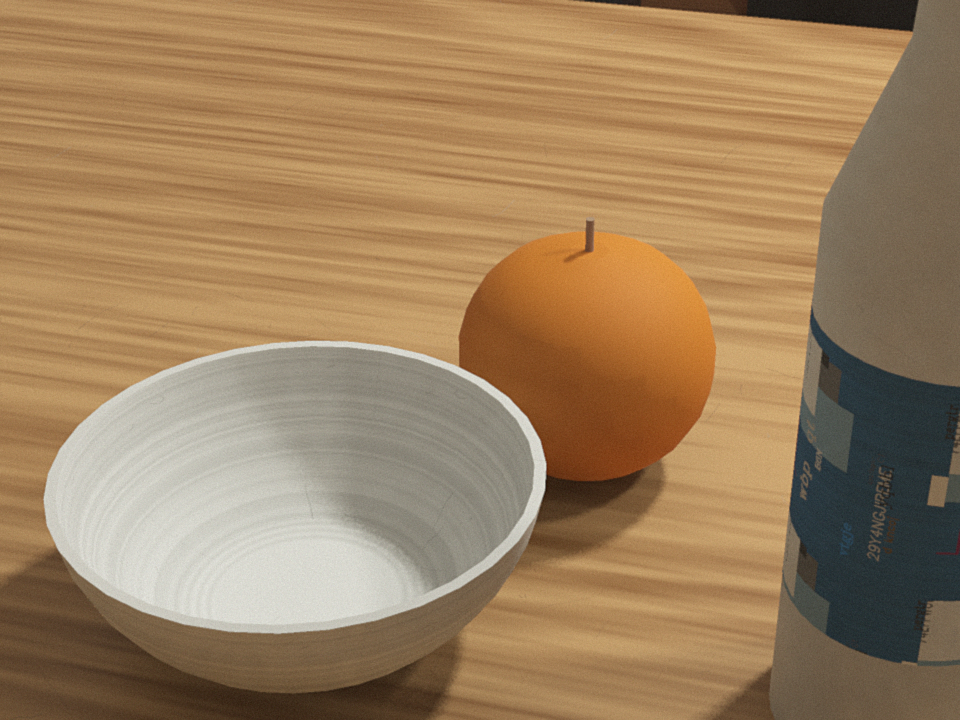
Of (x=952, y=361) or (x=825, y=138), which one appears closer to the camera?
(x=952, y=361)

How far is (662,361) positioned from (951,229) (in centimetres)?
15.2

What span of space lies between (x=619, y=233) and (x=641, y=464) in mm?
176

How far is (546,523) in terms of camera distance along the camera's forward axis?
1.645 feet

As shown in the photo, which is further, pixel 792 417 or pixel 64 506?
pixel 792 417

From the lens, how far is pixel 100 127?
744 millimetres

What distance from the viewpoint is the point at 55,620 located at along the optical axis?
1.528ft

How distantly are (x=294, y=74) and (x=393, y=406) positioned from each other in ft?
1.101

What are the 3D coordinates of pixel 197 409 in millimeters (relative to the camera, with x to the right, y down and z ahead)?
(-81, 14, 491)

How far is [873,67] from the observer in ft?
2.612

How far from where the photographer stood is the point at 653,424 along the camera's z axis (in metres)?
0.486

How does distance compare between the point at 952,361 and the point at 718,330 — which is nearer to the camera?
the point at 952,361

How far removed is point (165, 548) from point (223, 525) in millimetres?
20

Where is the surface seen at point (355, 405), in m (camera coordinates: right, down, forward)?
(-0.036, 0.013, 0.500)

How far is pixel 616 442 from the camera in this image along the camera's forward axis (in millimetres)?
485

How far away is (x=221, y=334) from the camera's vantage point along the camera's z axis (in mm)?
594

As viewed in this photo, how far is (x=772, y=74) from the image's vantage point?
0.790 metres
